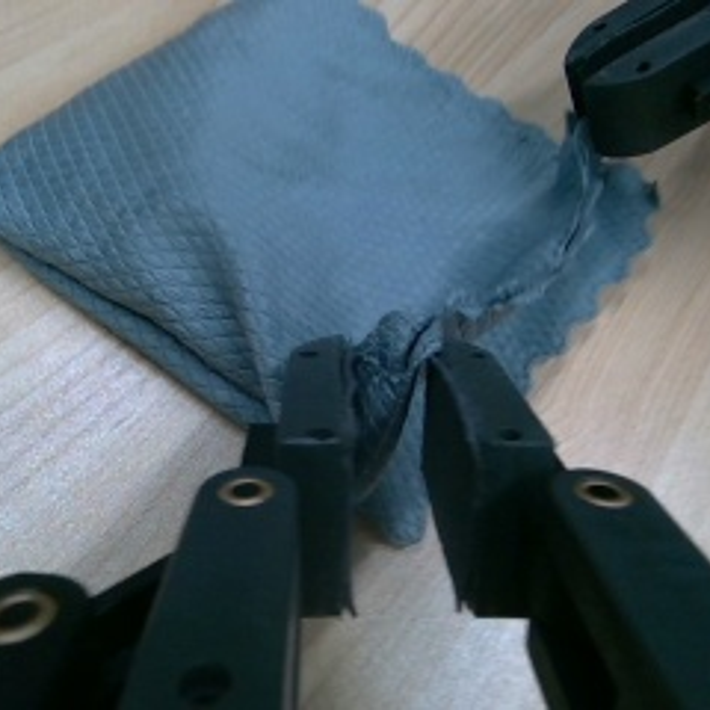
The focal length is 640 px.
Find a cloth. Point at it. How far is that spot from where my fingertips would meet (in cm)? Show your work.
Where the fingertips would meet: pixel (377, 398), depth ≈ 11.4 cm
Cloth: pixel (288, 178), depth ≈ 14.7 cm
Forward = object depth - fingertip depth = 14.7 - 11.4 = 3.3 cm
Right of the fingertips ≈ -1.7 cm
Down from the fingertips ≈ -4.8 cm
Distance = sqrt(forward^2 + right^2 + down^2) = sqrt(3.3^2 + (-1.7)^2 + (-4.8)^2) = 6.1 cm
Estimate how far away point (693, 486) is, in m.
0.14
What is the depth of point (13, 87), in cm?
15.3
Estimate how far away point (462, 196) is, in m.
0.16
